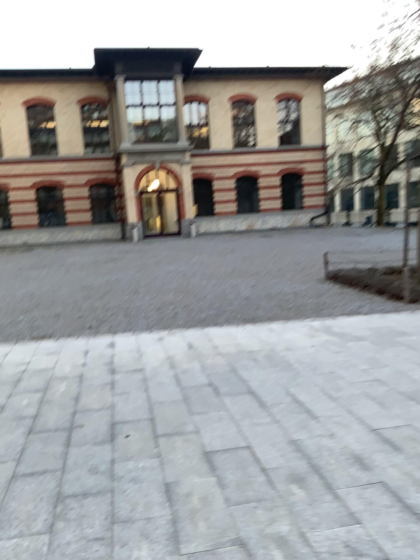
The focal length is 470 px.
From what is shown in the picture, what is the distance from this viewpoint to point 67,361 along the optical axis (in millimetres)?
4953

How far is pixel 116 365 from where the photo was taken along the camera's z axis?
187 inches

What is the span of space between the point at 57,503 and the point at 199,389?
173cm

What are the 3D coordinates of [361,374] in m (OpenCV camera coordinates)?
(1.40, 0.93, 4.31)

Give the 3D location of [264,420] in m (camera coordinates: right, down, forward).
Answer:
(0.41, 1.07, 3.41)

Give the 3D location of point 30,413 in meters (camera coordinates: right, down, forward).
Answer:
(-1.42, 1.11, 3.70)

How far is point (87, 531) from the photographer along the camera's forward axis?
7.43 ft

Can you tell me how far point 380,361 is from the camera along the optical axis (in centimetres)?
466

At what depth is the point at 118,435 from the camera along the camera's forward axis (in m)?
3.24

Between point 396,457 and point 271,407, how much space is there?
103 centimetres

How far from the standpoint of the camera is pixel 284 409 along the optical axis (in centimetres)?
360

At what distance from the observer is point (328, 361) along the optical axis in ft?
15.5

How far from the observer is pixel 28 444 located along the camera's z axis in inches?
126

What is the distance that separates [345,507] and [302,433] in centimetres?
81

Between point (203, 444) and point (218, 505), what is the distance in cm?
65

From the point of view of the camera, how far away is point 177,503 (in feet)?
8.10
